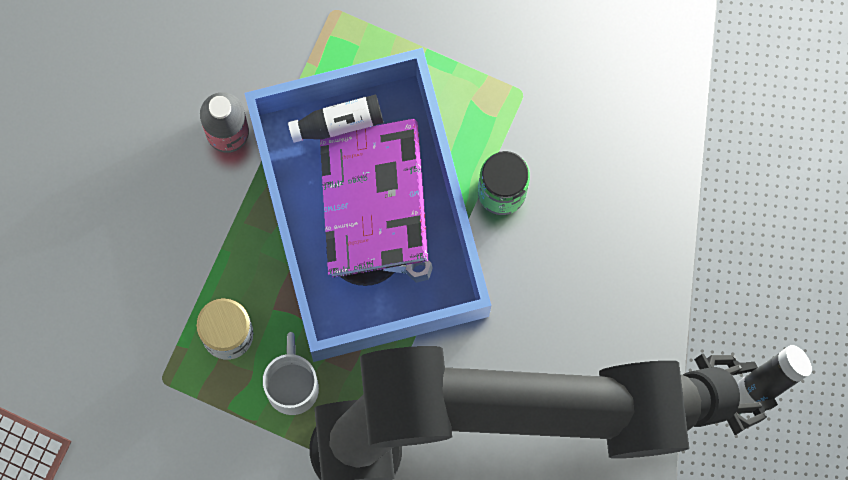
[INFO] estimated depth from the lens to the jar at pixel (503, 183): 413 cm
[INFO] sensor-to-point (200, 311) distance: 425 cm
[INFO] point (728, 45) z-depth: 519 cm
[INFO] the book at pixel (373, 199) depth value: 417 cm
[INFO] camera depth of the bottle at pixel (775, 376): 384 cm
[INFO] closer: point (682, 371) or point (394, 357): point (394, 357)
